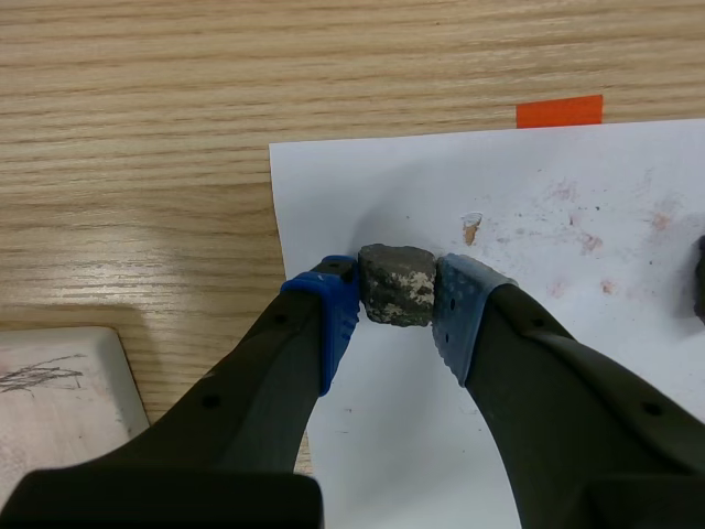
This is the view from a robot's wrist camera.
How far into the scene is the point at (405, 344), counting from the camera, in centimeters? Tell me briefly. I'd say 13.1 cm.
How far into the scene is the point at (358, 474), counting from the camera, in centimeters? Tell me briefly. I'd say 15.4 cm.
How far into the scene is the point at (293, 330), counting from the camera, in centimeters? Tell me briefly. I'd say 9.6 cm.
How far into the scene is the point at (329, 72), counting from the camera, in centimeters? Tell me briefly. I'd say 10.2 cm.
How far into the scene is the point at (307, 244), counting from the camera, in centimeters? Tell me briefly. I'd say 11.9 cm.
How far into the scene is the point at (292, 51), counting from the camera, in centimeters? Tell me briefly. I'd say 10.0 cm.
